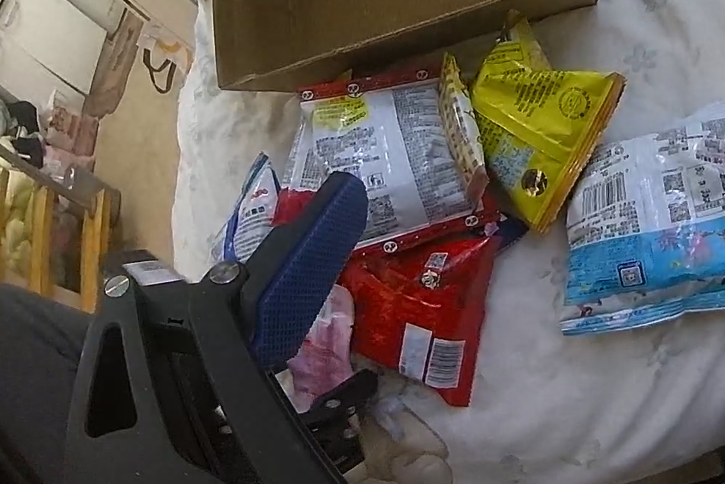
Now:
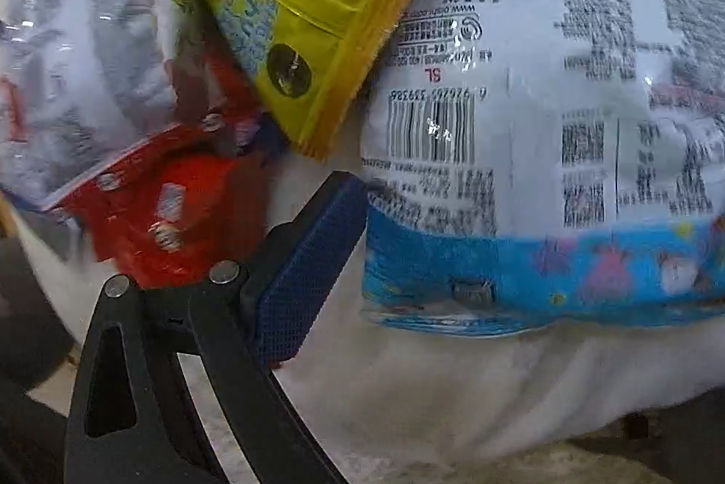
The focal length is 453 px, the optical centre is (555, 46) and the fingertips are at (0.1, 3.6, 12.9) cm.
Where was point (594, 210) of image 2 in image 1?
[685, 214]
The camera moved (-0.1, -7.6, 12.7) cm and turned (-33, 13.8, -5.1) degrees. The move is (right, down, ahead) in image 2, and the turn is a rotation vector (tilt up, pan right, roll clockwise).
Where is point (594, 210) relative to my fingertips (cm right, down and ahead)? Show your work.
In image 1: (685, 214)
Lens distortion: too large to triangulate
Depth by eye ~ 9.8 cm
Right of the camera ~ 0.9 cm
Down from the camera ~ 3.7 cm
From the fingertips = (right, down, depth) - fingertips = (0.9, 3.7, 9.8) - (0.1, 3.6, 12.9) = (0.8, 0.1, -3.1) cm
Would closing now pinch that exact spot? maybe
